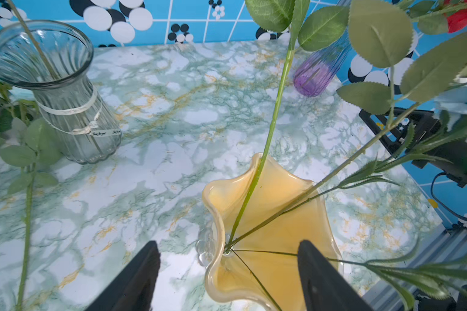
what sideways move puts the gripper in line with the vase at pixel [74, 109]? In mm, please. left by 200
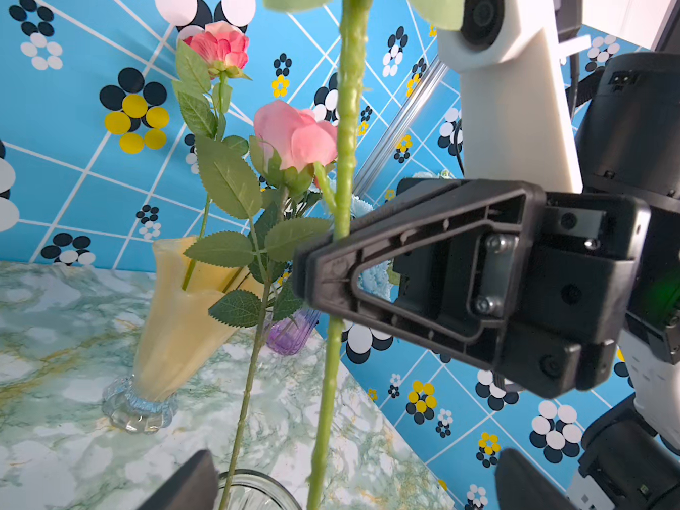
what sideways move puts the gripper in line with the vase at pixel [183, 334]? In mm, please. left by 188
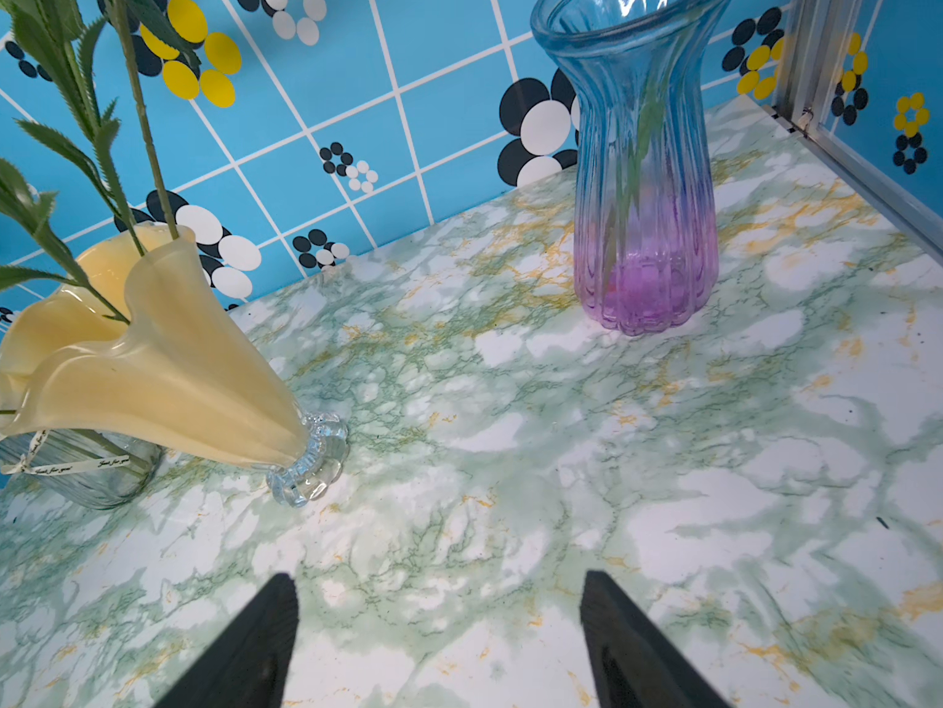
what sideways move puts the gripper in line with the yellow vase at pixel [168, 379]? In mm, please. left by 158
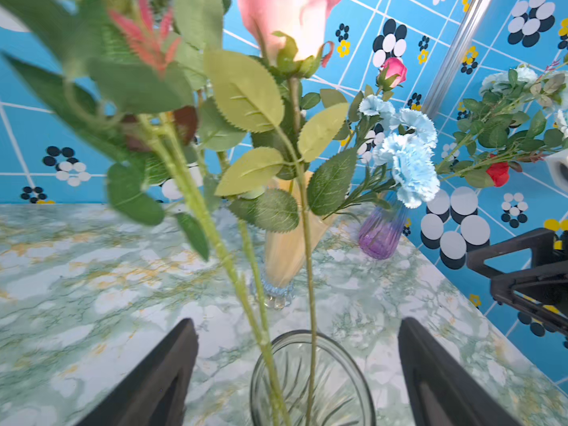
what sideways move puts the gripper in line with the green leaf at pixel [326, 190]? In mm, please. right by 26
